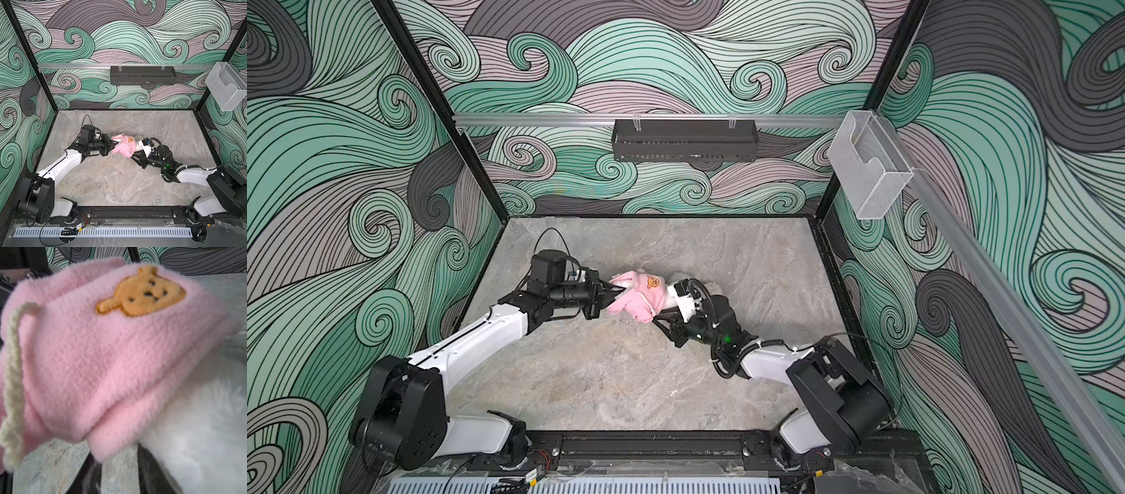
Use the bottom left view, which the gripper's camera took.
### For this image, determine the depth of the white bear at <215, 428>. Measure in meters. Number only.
0.063

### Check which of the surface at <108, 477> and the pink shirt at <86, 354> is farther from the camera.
surface at <108, 477>

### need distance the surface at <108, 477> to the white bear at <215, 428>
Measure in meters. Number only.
0.201

